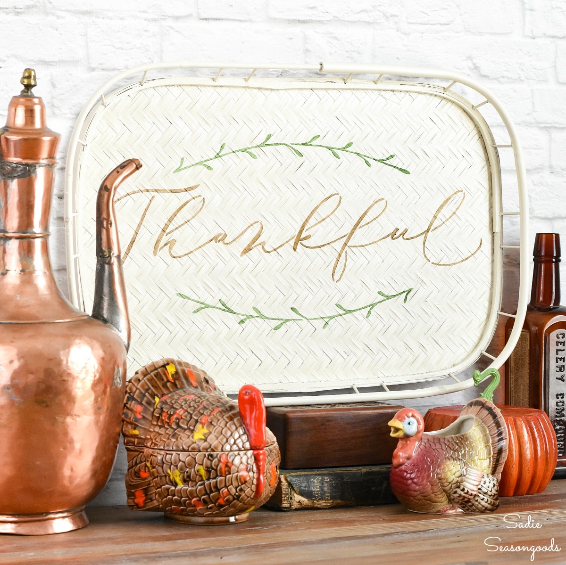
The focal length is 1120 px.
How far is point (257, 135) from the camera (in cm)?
113.4
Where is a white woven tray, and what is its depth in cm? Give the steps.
Location: (297, 228)
Edge pixels: (70, 187), (524, 262)
Size in the image = sqrt((524 - 70)^2 + (262 - 187)^2) = 460 px
Actual size: about 47.4 cm
Distance from the camera = focal length * actual size / size in the image = 1120 * 47.4 / 460 = 115.4 cm
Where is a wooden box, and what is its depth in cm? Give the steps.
Location: (333, 435)
Edge pixels: (275, 435), (395, 439)
Size in the image = sqrt((395 - 275)^2 + (439 - 435)^2) = 120 px
Actual size: about 11.6 cm
Distance from the camera = focal length * actual size / size in the image = 1120 * 11.6 / 120 = 108.3 cm
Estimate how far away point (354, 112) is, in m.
1.163
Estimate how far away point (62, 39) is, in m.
1.098
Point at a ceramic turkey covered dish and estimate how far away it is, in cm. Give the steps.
Location: (195, 446)
Edge pixels: (133, 377), (253, 508)
Size in the image = sqrt((253 - 133)^2 + (508 - 377)^2) = 178 px
Actual size: about 15.6 cm
Distance from the camera = focal length * actual size / size in the image = 1120 * 15.6 / 178 = 98.2 cm
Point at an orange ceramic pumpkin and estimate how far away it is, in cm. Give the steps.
Location: (521, 446)
Edge pixels: (431, 408), (553, 468)
Size in the image = sqrt((553 - 431)^2 + (468 - 408)^2) = 136 px
Actual size: about 13.5 cm
Distance from the camera = focal length * actual size / size in the image = 1120 * 13.5 / 136 = 111.2 cm
